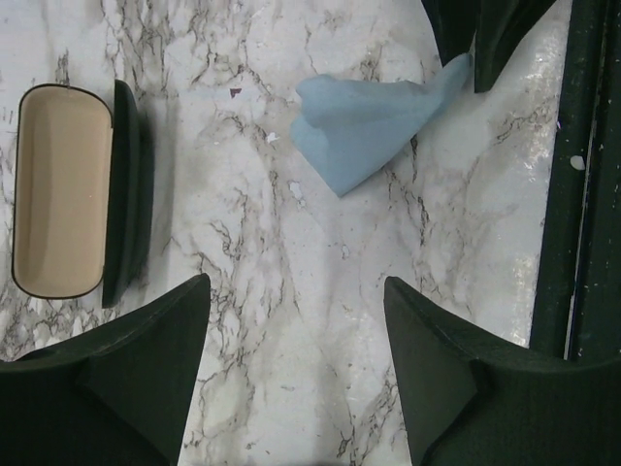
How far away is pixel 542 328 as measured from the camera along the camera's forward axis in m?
0.22

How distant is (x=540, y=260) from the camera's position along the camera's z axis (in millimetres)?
219

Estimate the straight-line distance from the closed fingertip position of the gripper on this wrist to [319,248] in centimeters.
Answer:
10.8

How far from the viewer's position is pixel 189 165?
0.29m

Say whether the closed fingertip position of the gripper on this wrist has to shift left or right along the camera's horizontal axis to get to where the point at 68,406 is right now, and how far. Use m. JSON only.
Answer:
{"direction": "left", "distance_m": 0.034}

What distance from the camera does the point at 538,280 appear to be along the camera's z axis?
0.22 meters

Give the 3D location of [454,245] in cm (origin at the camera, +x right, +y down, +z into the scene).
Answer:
(8.6, 0.5, 23.1)

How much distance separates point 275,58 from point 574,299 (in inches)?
9.63

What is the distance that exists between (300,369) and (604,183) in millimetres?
215

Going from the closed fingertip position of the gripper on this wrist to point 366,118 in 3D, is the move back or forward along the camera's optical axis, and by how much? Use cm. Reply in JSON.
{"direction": "forward", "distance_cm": 5.7}

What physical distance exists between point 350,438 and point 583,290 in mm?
168

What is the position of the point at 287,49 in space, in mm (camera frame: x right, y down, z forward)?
(-18, -132, 264)

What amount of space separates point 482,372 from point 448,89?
170mm

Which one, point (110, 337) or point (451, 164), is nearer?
point (110, 337)

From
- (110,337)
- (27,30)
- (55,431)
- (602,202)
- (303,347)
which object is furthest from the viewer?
(27,30)

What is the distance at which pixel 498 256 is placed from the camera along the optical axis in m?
0.22

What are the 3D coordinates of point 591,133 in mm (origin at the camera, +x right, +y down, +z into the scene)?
(158, -59, 214)

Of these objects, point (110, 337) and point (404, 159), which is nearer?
point (110, 337)

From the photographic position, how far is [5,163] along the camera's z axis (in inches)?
13.53

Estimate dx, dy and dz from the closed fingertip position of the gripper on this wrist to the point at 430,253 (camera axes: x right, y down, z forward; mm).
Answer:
(79, -9, 86)

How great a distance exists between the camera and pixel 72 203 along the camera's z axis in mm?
299

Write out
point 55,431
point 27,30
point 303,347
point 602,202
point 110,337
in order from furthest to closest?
point 27,30, point 303,347, point 602,202, point 110,337, point 55,431

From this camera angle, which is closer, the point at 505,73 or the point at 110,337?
the point at 110,337

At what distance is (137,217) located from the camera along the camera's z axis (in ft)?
0.89

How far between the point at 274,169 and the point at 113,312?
17.8 centimetres

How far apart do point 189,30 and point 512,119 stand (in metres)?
0.24

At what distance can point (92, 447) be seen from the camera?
0.232ft
